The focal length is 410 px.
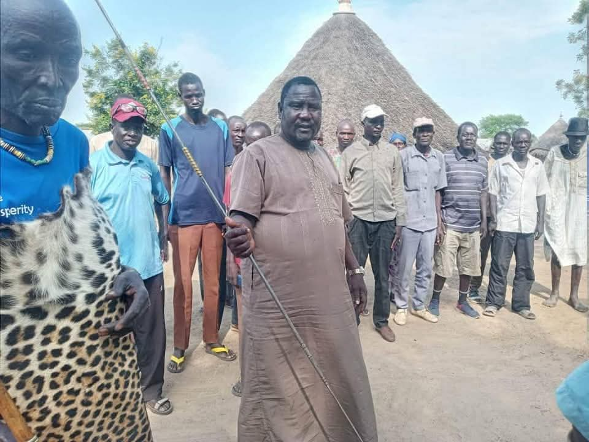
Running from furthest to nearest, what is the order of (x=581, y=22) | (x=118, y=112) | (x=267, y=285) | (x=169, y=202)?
(x=581, y=22)
(x=169, y=202)
(x=118, y=112)
(x=267, y=285)

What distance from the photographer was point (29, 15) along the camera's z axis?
953 mm

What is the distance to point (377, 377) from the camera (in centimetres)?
342

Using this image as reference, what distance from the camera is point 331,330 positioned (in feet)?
6.97

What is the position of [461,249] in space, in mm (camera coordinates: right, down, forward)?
(1987, 340, 4938)

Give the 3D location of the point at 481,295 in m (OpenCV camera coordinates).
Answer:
(2.58, 1.03, 5.71)

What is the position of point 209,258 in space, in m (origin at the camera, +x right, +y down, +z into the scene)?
(-0.74, 0.32, 3.61)

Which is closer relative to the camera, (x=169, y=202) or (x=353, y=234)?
(x=169, y=202)

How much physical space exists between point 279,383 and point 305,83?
5.11 feet

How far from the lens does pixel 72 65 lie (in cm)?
109

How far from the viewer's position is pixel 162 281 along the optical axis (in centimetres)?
298

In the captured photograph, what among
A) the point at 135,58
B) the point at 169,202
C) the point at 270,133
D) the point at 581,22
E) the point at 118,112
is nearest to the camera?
the point at 135,58

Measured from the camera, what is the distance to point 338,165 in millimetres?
4371

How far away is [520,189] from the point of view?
486 centimetres

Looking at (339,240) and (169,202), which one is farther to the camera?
(169,202)

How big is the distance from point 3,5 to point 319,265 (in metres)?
1.58

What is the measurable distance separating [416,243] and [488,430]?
85.8 inches

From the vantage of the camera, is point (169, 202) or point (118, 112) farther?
point (169, 202)

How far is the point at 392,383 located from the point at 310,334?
156 centimetres

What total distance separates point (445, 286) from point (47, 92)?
19.7 ft

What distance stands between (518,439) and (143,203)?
2.86 m

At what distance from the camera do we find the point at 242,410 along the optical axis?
2.17 m

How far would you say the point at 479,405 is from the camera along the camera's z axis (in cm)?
300
